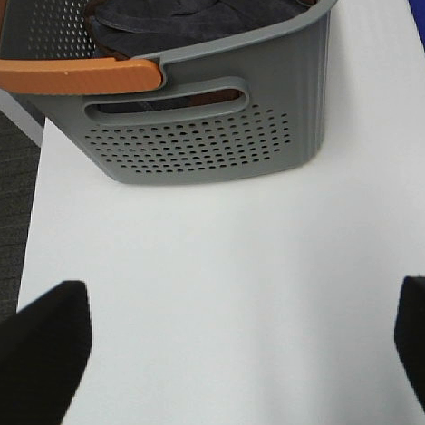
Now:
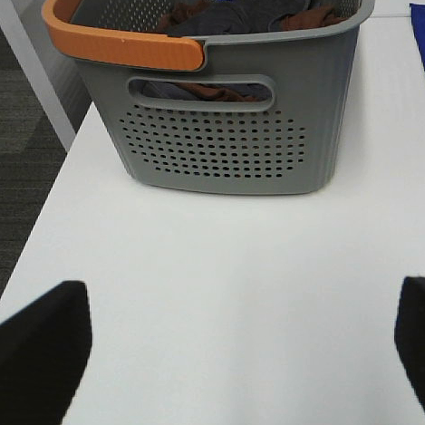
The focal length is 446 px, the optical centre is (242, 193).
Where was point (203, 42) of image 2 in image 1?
[158, 60]
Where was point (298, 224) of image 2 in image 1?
[294, 202]
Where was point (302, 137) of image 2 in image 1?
[285, 122]
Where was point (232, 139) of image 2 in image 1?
[211, 137]
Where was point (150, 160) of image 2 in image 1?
[128, 166]
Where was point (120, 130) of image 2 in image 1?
[88, 145]
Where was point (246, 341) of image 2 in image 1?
[264, 337]
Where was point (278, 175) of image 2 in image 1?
[266, 158]
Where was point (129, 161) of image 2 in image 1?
[106, 168]
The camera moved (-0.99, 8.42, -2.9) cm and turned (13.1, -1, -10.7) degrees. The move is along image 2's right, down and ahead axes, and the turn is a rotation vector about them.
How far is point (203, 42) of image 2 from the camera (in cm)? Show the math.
Same point in image 1: (158, 60)
Lens distortion: small
With the camera's turn undone = (158, 60) rotated by (-13.1, 1, 10.7) degrees = (185, 154)
Disparity in y = 154 - 42 = 112 px
Pixels from centre = 154 - 193 = -39 px
Depth = (focal length * move down - pixels from centre * move ahead) / disparity = (446 * 8.42 - (-39) * (-2.9)) / 112 = (3755.32 - 113.1) / 112 = 3642.22 / 112 = 32.5 cm
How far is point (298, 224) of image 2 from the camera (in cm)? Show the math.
Same point in image 1: (294, 202)
Lens distortion: small
With the camera's turn undone = (294, 202) rotated by (-13.1, 1, 10.7) degrees = (291, 317)
Disparity in y = 317 - 224 = 93 px
Pixels from centre = 317 - 193 = 124 px
Depth = (focal length * move down - pixels from centre * move ahead) / disparity = (446 * 8.42 - 124 * (-2.9)) / 93 = (3755.32 - (-359.6)) / 93 = 4114.92 / 93 = 44.2 cm
